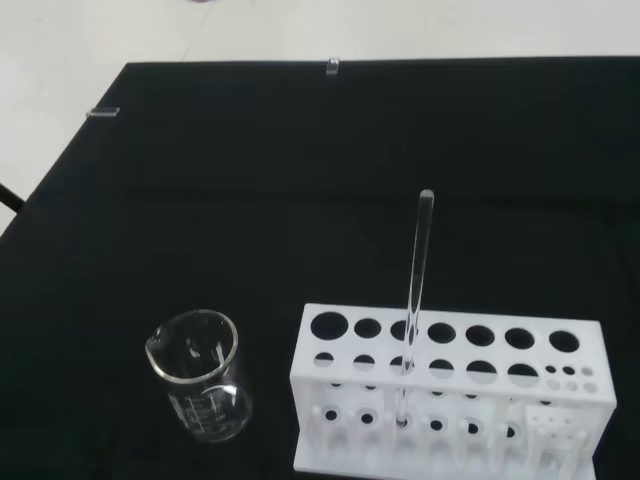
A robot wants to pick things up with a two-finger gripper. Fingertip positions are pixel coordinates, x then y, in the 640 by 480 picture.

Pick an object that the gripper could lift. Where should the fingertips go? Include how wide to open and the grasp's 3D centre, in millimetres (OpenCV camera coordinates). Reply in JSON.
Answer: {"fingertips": [[144, 388], [253, 343]], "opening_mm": 90, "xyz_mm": [-98, 100, 489]}

